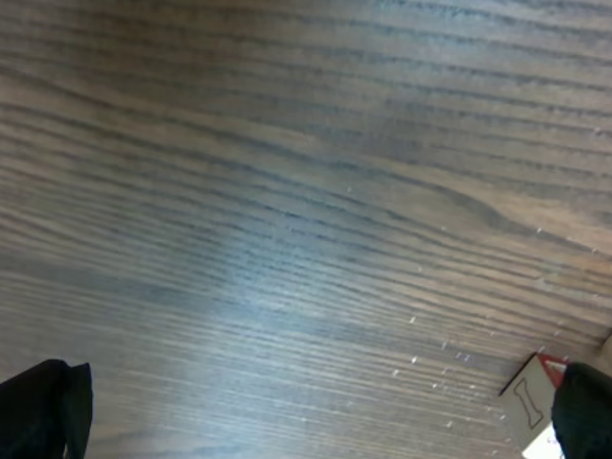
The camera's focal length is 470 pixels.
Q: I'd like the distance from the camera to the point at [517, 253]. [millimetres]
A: 173mm
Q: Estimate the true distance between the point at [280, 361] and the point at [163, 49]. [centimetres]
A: 13.2cm
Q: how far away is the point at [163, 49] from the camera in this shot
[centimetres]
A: 13.7cm
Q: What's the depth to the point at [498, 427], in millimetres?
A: 226mm
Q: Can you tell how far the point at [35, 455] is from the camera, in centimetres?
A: 8.3cm
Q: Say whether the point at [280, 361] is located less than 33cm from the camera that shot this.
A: Yes
